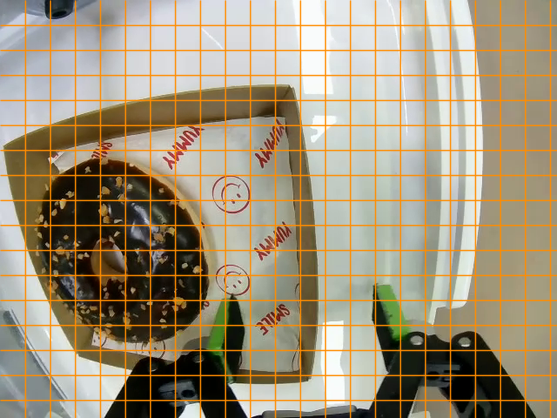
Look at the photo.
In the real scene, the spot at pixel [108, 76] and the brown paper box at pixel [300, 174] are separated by 100 mm, point to point.
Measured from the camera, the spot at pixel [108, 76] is 122 mm away.
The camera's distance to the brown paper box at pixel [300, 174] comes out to 120 mm.
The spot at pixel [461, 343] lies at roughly 90 mm from the camera.
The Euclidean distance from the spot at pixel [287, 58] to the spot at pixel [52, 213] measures 125 mm.
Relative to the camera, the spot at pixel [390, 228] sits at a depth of 140 mm.
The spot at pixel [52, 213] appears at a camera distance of 121 mm.
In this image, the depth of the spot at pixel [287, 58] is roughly 117 mm.
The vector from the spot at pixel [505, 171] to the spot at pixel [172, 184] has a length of 164 mm.
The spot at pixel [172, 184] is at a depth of 129 mm.
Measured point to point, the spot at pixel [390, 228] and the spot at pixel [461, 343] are 64 mm apart.
